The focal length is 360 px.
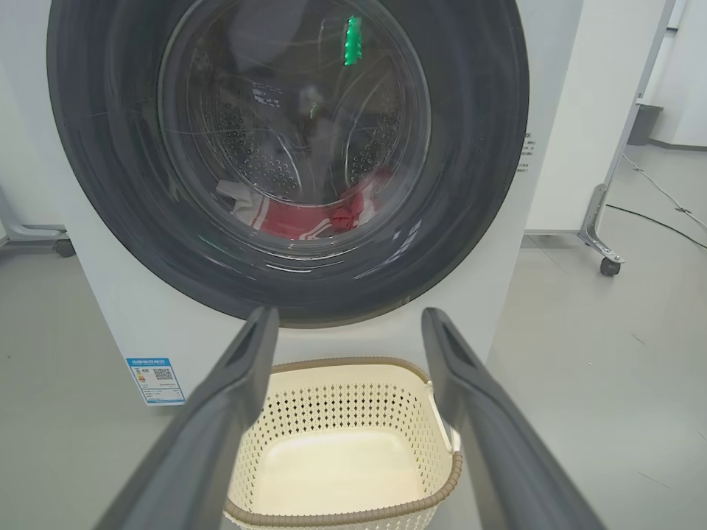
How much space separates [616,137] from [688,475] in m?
0.820

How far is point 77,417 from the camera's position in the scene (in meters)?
0.544

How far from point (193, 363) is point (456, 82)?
0.487 metres

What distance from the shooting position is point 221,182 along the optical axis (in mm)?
433

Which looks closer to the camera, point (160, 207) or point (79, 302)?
point (160, 207)

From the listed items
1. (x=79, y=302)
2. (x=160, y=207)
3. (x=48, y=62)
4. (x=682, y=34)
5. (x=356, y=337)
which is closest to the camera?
(x=48, y=62)

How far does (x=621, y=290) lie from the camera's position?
3.401 ft

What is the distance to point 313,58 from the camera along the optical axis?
0.391 m

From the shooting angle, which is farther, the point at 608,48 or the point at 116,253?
the point at 608,48

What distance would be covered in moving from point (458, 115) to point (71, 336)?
2.599 feet

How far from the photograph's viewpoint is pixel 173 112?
373mm

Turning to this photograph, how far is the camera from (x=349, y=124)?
17.08 inches

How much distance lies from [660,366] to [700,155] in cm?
291.5

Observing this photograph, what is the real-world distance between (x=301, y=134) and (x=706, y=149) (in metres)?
3.472

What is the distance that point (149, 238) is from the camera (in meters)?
0.390

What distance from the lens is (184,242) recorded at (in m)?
0.401

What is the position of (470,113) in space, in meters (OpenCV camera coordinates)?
(0.120, -0.155, 0.371)

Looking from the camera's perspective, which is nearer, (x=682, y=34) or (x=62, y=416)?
(x=62, y=416)

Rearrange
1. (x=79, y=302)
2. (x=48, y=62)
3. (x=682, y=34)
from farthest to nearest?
(x=682, y=34) → (x=79, y=302) → (x=48, y=62)

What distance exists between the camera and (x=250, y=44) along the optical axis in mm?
372

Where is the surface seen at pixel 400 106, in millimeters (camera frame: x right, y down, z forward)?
(52, -177, 406)

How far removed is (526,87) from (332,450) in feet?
1.725

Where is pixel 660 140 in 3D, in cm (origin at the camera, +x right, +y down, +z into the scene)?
(224.3, -91.6, 256.7)
